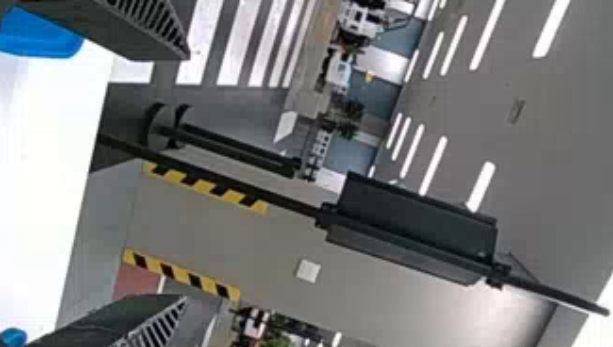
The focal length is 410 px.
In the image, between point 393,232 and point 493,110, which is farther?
point 493,110

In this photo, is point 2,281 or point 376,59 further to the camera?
point 376,59

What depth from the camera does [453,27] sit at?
6874 millimetres

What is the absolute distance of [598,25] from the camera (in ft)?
9.480

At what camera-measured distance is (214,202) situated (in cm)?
247.0

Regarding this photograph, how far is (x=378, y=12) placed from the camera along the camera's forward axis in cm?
728.4

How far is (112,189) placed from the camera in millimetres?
2223

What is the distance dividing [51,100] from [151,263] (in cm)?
233.2

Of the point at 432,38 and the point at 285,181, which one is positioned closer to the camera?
the point at 285,181

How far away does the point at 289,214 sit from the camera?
241.8cm

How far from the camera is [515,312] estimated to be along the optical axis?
2334 mm

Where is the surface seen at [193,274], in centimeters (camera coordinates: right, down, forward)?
(-69.6, 62.8, 258.7)

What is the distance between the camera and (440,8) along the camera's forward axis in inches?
320.69

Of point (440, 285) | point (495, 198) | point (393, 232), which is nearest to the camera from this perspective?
point (393, 232)

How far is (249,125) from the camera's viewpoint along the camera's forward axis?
4.350m

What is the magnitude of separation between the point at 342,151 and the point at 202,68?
21.404 feet

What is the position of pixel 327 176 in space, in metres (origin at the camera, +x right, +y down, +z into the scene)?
(0.477, 0.064, 9.041)

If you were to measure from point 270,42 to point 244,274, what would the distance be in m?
2.427

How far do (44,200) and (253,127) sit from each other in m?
4.064

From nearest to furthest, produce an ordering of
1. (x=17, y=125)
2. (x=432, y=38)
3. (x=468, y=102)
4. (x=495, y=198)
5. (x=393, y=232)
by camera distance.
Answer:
(x=17, y=125)
(x=393, y=232)
(x=495, y=198)
(x=468, y=102)
(x=432, y=38)

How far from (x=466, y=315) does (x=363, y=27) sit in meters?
6.073

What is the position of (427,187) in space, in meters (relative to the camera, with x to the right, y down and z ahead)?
(1.729, 0.202, 5.714)

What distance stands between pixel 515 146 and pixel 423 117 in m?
3.402
